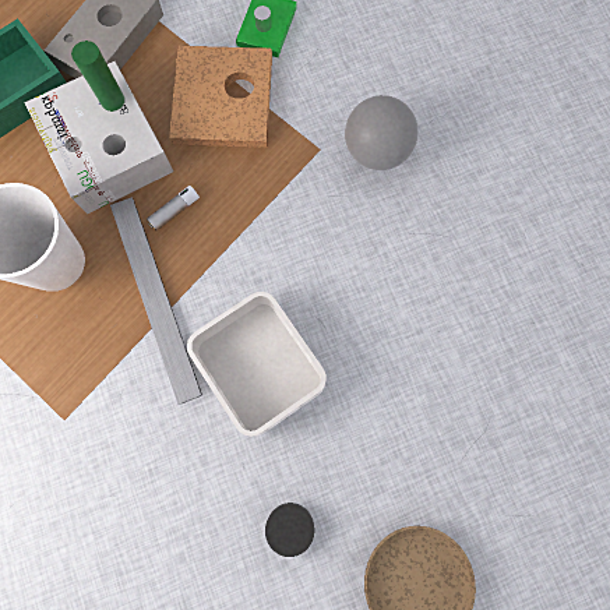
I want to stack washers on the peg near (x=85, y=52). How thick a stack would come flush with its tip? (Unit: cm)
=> 7.0 centimeters.
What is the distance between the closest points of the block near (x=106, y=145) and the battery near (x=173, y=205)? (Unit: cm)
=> 2.5 centimeters.
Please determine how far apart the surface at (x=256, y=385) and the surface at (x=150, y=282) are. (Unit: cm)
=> 13.1 centimeters.
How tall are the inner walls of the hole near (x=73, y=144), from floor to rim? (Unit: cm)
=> 0.7 centimeters.
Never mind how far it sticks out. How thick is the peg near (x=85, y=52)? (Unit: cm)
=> 2.2 centimeters.
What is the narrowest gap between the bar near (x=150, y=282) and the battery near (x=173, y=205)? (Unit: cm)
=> 0.6 centimeters.
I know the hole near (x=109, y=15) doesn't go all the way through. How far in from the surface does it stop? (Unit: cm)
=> 1.0 centimeters.
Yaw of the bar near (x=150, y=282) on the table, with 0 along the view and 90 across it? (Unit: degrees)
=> 20°.
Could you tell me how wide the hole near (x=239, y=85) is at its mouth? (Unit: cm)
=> 2.9 centimeters.
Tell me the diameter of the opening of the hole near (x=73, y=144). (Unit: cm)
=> 1.5 centimeters.
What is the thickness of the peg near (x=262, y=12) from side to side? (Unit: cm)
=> 1.6 centimeters.
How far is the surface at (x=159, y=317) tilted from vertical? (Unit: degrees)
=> 90°.
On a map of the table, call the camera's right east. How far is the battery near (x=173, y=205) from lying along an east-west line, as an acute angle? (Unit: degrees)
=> 41°.
